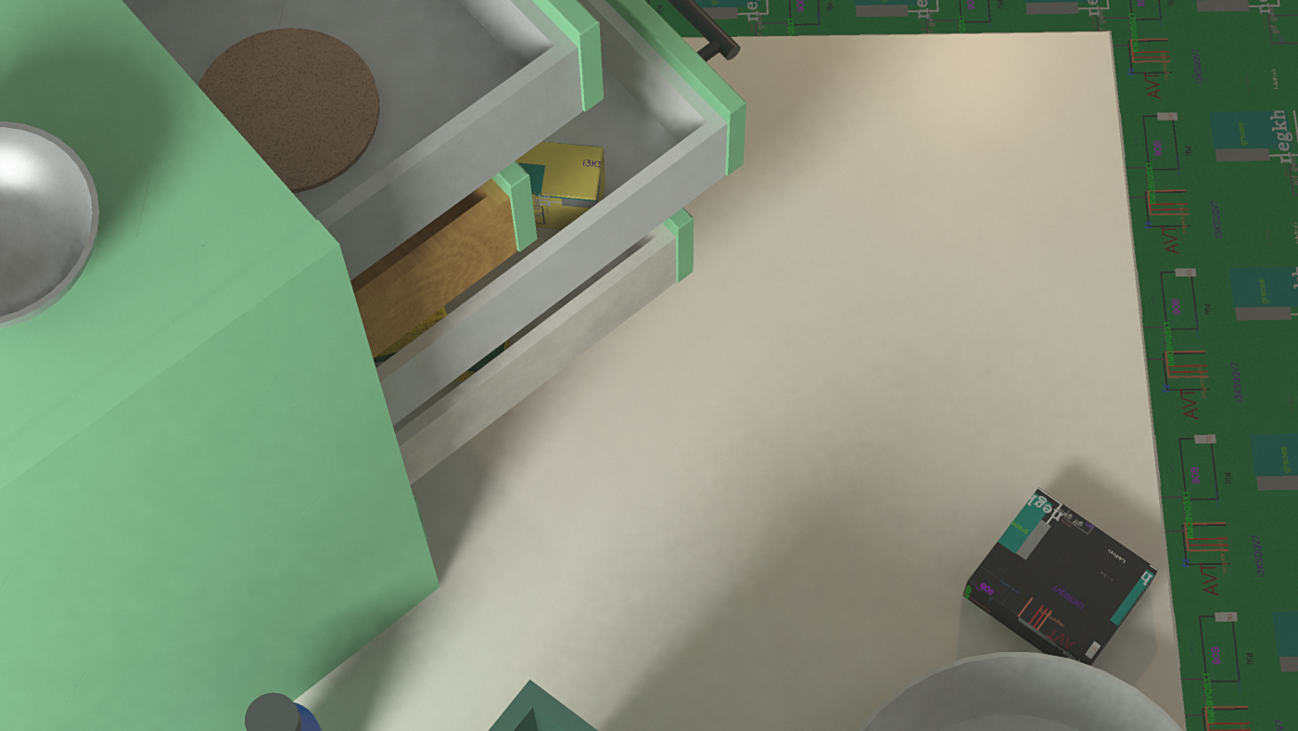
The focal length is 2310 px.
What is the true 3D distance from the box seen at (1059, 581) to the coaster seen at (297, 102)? 0.57 m.
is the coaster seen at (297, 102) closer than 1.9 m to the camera Yes.
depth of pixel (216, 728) 1.36 m.
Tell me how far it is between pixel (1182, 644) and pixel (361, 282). 1.30 m.
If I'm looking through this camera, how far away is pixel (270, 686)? 1.37 m.
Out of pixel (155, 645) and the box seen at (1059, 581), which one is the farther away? The box seen at (1059, 581).
